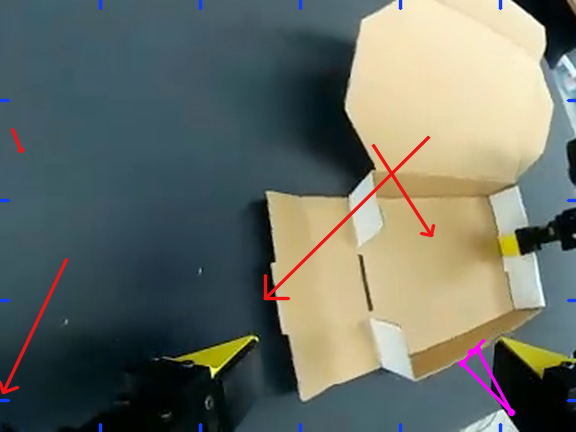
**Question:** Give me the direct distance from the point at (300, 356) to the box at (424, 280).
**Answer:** 13.5 cm

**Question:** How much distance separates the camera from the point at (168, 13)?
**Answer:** 25.0 cm

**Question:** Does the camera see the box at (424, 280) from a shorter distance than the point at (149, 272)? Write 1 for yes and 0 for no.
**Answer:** 0

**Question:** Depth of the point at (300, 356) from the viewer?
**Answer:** 20.3 cm

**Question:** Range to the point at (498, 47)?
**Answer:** 22.4 cm

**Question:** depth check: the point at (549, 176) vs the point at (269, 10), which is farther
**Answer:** the point at (549, 176)

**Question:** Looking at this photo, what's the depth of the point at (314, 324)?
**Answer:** 22.0 cm

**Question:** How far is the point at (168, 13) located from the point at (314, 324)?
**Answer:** 28.3 cm

